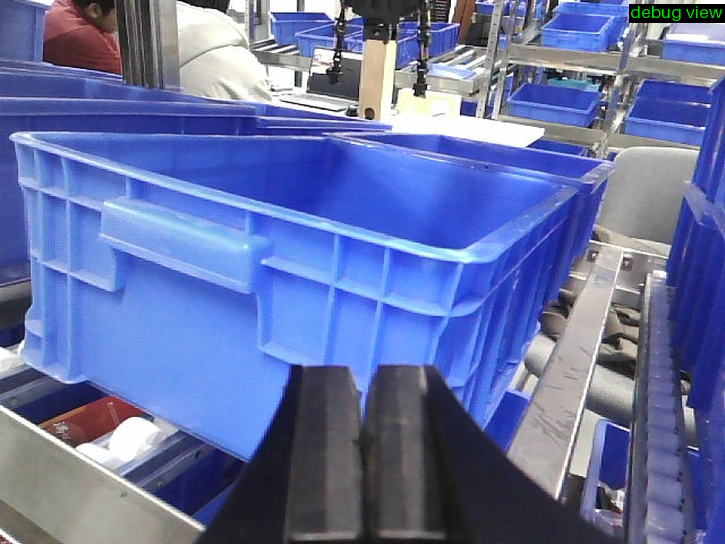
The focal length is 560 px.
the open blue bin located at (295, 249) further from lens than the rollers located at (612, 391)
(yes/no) no
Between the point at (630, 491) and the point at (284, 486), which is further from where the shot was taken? point at (630, 491)
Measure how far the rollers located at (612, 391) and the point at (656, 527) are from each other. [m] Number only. 0.900
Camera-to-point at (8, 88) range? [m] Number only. 0.717
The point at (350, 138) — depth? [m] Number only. 0.710
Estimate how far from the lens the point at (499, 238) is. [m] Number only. 0.288
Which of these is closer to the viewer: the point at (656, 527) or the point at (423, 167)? point at (656, 527)
